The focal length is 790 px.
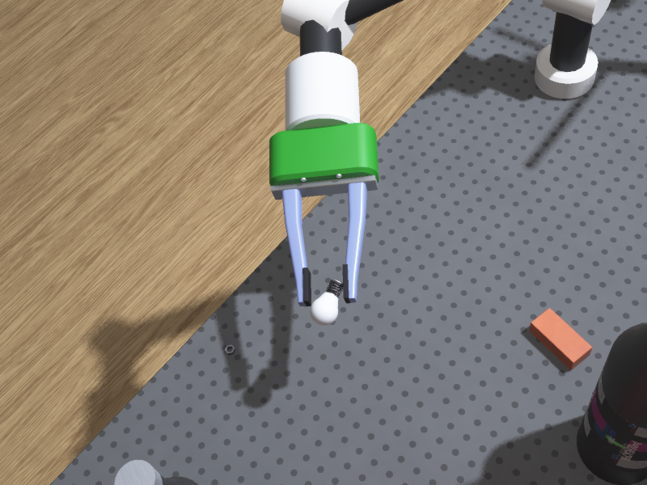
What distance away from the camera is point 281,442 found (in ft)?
2.652

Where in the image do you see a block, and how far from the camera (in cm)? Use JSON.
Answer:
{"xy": [560, 339], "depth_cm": 80.8}

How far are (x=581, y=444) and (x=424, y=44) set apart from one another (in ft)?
4.529

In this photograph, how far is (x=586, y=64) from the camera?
983mm

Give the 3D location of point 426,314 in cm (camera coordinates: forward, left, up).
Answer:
(86.5, -11.2, -7.8)

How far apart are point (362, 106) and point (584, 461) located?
124.1 cm

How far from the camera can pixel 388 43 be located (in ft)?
6.455

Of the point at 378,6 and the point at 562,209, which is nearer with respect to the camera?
the point at 378,6

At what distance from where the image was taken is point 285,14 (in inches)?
32.74

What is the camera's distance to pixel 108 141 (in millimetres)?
1912

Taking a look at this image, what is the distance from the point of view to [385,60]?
1937mm

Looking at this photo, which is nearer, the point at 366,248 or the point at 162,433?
the point at 162,433

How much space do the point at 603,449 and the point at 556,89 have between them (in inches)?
18.75

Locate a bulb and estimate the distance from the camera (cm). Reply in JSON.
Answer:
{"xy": [327, 305], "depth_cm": 70.6}

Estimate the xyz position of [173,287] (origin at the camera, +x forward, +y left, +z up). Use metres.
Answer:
(1.661, 0.314, -0.094)

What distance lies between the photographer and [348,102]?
768 millimetres

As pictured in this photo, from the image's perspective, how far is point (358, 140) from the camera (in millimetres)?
751

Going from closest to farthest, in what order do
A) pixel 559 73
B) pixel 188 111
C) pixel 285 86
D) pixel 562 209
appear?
pixel 285 86 → pixel 562 209 → pixel 559 73 → pixel 188 111

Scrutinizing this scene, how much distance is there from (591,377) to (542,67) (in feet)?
1.319
